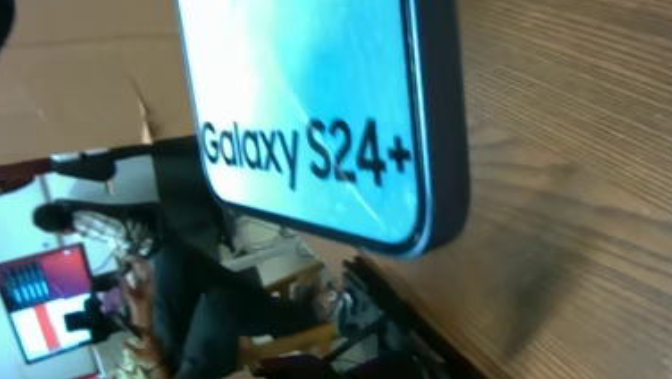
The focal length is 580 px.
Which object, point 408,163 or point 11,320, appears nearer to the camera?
point 408,163

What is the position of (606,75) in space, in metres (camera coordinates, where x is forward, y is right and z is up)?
(0.288, 0.140, 0.059)

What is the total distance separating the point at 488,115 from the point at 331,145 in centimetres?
31.5

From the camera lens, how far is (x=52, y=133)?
2.652 ft

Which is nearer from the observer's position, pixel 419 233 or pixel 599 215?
pixel 419 233

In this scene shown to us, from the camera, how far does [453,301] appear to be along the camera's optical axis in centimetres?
45.8

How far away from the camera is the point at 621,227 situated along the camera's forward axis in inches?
11.74

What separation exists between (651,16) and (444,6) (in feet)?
0.81

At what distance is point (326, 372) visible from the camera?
44.0 centimetres

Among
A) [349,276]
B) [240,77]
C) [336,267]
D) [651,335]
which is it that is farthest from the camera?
[336,267]

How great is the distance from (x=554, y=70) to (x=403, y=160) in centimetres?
28.4

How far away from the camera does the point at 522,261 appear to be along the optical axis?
14.75 inches

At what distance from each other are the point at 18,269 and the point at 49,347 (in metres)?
0.40

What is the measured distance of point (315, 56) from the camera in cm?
7.9

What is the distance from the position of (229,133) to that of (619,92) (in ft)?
0.80

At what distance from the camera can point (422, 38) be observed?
0.06 metres

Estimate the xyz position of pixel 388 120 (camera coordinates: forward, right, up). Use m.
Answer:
(0.068, 0.006, 0.008)

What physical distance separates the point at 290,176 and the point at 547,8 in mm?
273

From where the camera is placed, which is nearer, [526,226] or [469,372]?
[526,226]

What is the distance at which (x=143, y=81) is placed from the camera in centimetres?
83.1

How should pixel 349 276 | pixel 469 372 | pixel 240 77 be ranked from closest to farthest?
pixel 240 77 → pixel 469 372 → pixel 349 276

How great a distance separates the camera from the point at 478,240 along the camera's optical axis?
412mm

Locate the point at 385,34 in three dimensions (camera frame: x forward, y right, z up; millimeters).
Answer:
(66, 6, 17)
